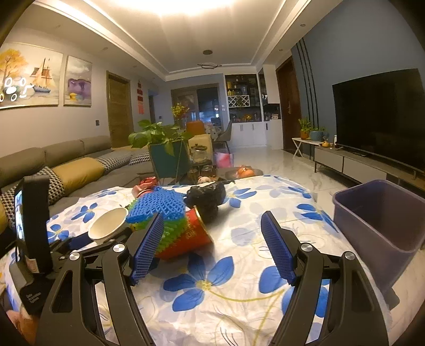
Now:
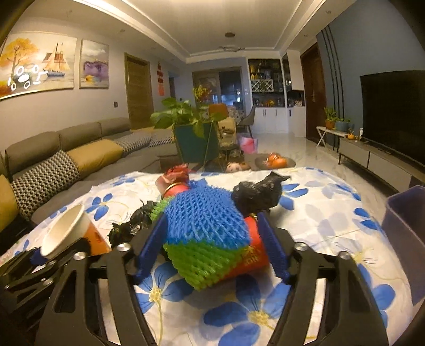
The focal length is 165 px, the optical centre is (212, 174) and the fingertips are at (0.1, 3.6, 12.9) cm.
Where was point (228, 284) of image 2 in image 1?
[182, 260]
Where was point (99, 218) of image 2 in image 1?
[87, 220]
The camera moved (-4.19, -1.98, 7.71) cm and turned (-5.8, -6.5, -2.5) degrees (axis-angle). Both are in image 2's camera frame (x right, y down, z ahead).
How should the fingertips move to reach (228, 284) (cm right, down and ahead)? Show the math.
Match in image 1: (182, 260)
Lens distortion: too large to triangulate
Depth ~ 15.4 cm
Right of the camera ~ 1.9 cm
Down from the camera ~ 12.3 cm
Offset = (right, down, depth) - fingertips = (1.9, 12.3, 15.4) - (0.1, 3.6, 12.9) = (1.8, 8.7, 2.5) cm
Between the fingers? no
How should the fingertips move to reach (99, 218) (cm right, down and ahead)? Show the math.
Match in image 1: (87, 220)
Lens distortion: too large to triangulate
Depth ~ 26.3 cm
Right of the camera ~ -22.5 cm
Down from the camera ~ 8.6 cm
Offset = (right, down, depth) - fingertips = (-22.5, 8.6, 26.3) - (0.1, 3.6, 12.9) = (-22.6, 5.0, 13.4) cm
Between the fingers? no
